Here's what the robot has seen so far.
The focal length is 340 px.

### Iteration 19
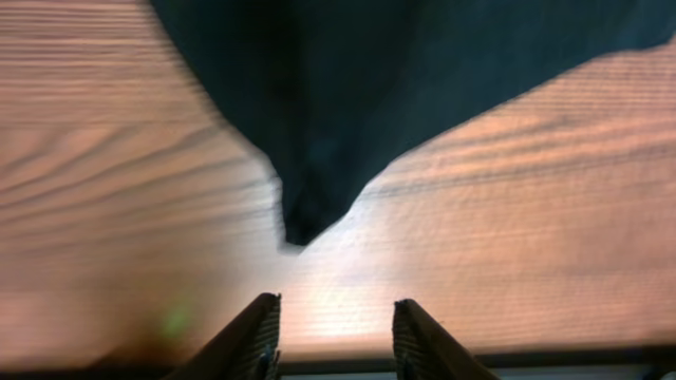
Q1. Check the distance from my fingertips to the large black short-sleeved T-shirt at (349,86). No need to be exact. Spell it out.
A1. One hundred five millimetres.


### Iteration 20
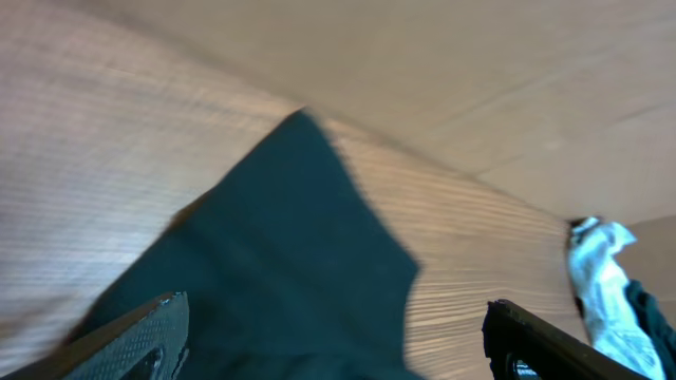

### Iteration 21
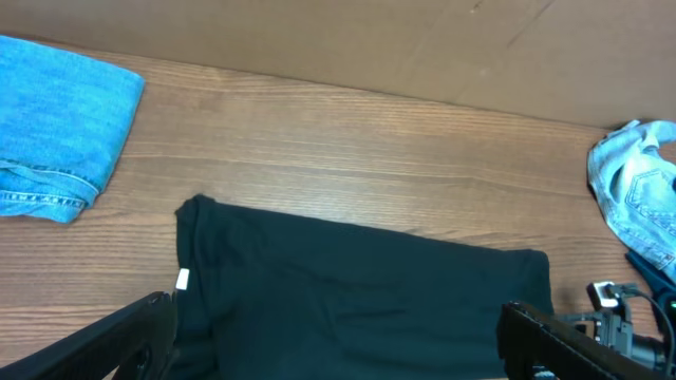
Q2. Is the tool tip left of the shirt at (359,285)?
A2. Yes.


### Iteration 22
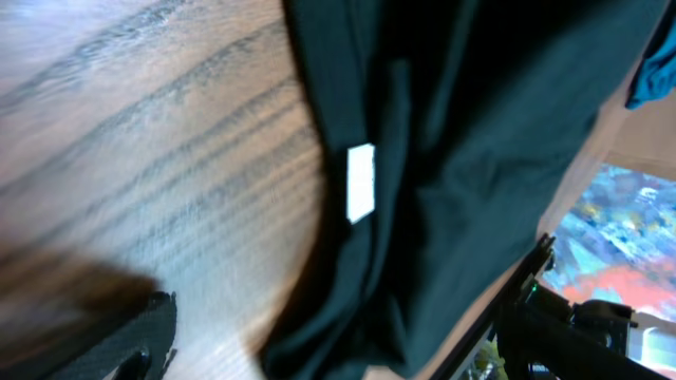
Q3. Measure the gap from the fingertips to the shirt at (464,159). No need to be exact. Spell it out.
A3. Seventy-five millimetres.

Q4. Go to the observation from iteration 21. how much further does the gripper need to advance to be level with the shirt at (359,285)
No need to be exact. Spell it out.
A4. Three hundred thirty-three millimetres.

